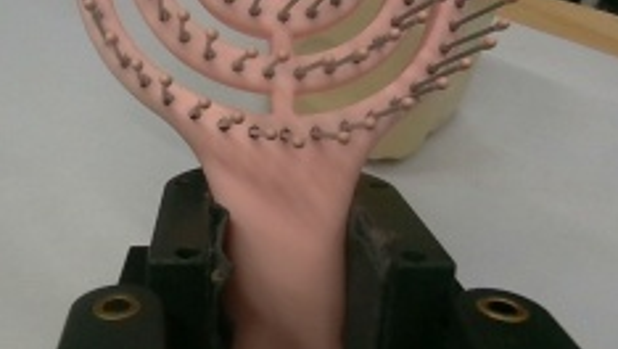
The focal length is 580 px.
does point (x=85, y=321) sit closer to the lens than point (x=17, y=104) does yes
does point (x=143, y=241) sit closer to the lens than point (x=349, y=318) does no
does point (x=167, y=67) sit closer to the lens than point (x=270, y=178) does no
Point (x=421, y=329) closer than 4.6 centimetres to the lens? no
dist point (x=421, y=329) to point (x=167, y=67)? Spell it out. twenty-seven centimetres
Judging from the image, how far is point (x=143, y=241) from point (x=85, y=321)? Spell it out. seventeen centimetres
Measure point (x=270, y=178) to point (x=17, y=104), straight line. Spell it out. twenty-five centimetres
